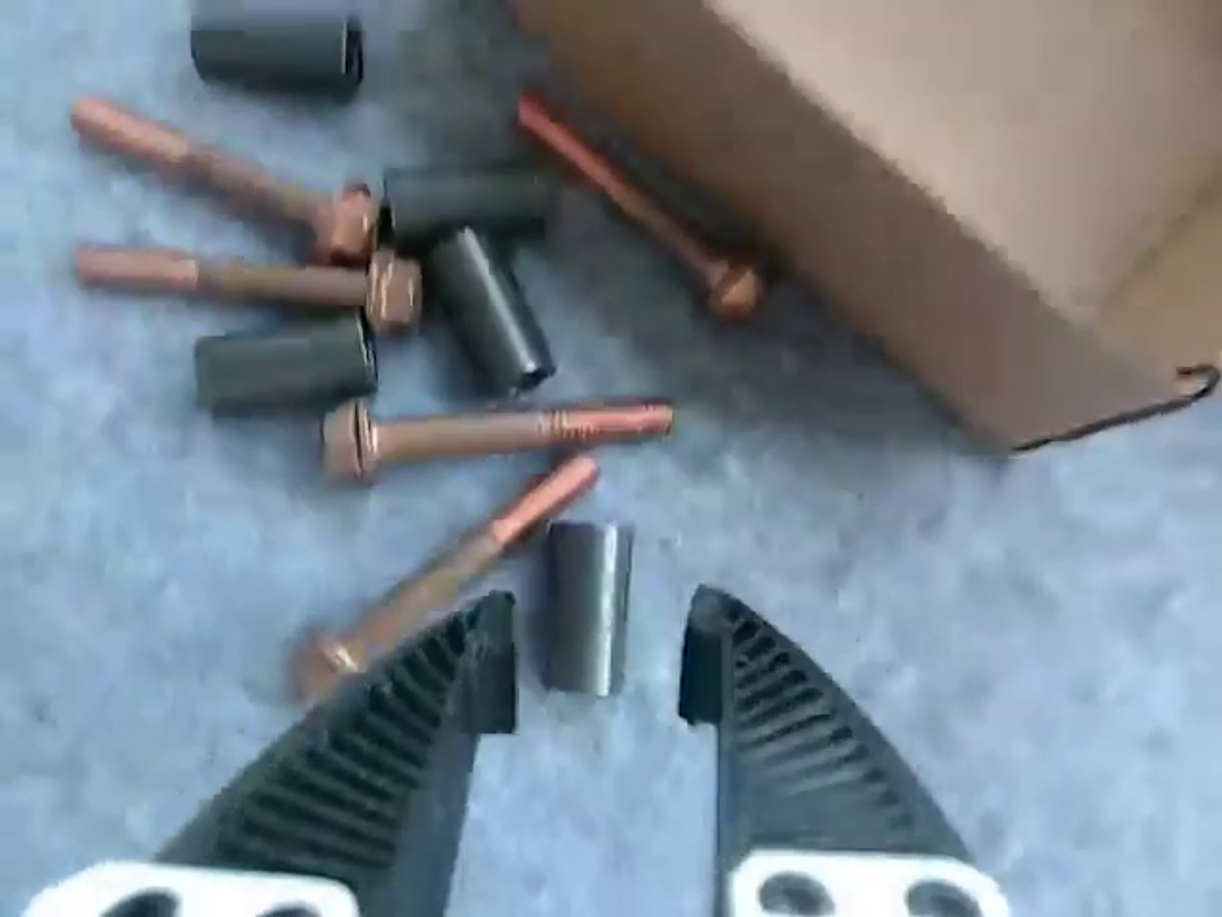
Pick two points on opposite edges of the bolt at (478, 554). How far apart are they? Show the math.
Real span ≈ 7.5 cm
Opposite edges: (296, 685), (597, 470)
Span in pixels = √((597 − 296)² + (685 − 470)²) = 370 px
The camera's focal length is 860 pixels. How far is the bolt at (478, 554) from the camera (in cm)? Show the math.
Depth = focal length × real span / span in pixels = 860 × 7.5 / 370 = 17.4 cm
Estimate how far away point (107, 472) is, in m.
0.187
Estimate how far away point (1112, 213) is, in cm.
21.6
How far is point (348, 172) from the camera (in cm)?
20.7
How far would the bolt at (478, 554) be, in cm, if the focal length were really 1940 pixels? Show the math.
Depth = focal length × real span / span in pixels = 1940 × 7.5 / 370 = 39.3 cm
